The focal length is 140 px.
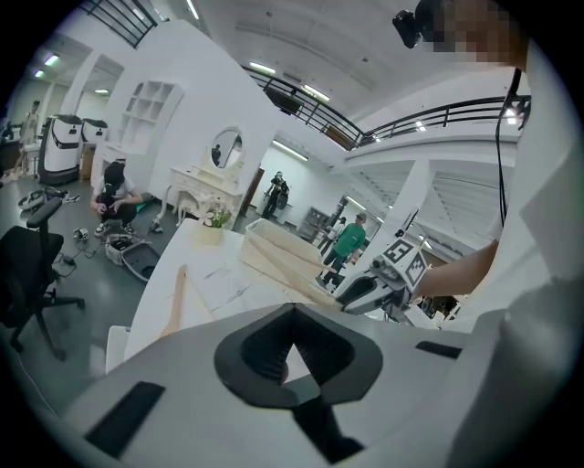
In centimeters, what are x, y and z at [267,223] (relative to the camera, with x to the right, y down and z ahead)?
(-12.9, -6.7, 74.6)

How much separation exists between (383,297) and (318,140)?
3.943 metres

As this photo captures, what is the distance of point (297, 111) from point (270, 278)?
4309 millimetres

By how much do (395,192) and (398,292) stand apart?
14.001 feet

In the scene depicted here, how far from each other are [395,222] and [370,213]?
422.6 cm

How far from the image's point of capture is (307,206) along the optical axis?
4774mm

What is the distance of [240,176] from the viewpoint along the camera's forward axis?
1.919 metres

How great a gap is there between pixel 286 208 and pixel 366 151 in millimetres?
2978

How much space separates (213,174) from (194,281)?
1915 mm

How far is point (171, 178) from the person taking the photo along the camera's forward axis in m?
1.378

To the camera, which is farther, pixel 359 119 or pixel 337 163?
pixel 359 119

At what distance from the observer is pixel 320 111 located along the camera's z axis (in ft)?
9.990

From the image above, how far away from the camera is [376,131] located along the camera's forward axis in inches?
110.39

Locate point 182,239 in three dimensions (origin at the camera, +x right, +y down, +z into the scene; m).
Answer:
(-0.436, 0.013, 0.472)

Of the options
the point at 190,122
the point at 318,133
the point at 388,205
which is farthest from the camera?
the point at 388,205

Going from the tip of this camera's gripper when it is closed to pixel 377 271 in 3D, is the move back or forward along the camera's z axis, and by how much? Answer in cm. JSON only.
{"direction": "forward", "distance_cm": 15.9}

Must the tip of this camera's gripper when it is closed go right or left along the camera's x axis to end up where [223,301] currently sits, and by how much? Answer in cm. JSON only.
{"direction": "left", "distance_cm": 20.7}

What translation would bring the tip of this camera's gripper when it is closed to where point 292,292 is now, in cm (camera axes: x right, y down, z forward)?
(-0.3, 18.3, 44.4)

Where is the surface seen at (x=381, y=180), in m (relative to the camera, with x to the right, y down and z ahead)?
(2.420, -1.477, 3.154)

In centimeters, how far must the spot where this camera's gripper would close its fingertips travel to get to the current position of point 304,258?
42.0

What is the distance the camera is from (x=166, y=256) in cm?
35.9

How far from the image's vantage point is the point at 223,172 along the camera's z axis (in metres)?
1.785

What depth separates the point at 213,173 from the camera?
1748mm

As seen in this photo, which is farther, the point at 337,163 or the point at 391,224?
the point at 337,163

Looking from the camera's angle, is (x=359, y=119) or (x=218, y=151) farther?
(x=359, y=119)

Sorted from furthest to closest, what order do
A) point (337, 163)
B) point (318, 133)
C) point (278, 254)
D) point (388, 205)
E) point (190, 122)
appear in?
point (388, 205)
point (337, 163)
point (318, 133)
point (190, 122)
point (278, 254)

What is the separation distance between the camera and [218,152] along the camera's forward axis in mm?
1727
